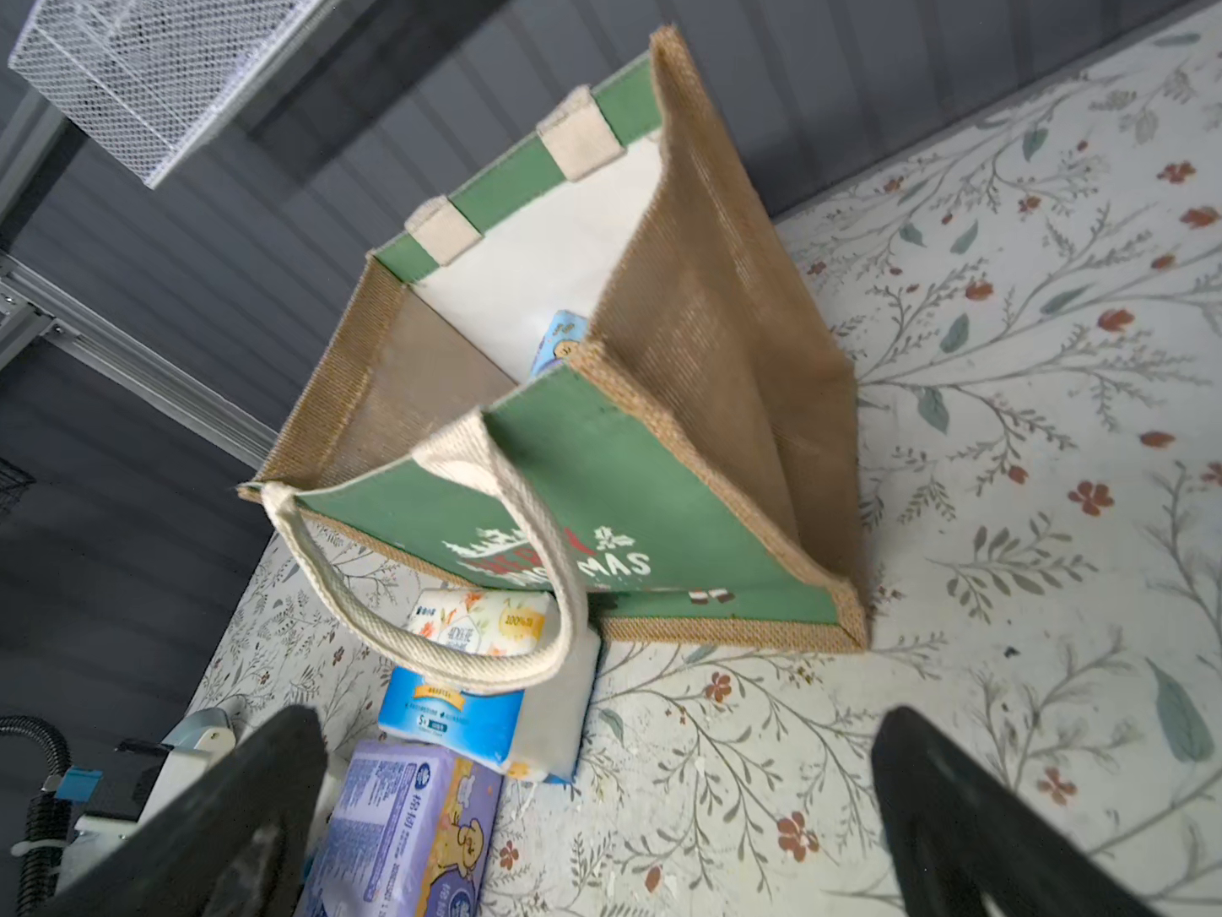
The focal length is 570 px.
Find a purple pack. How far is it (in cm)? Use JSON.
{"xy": [400, 865], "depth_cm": 31.4}
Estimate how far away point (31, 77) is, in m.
0.41
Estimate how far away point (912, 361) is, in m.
0.37
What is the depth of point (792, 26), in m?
0.45
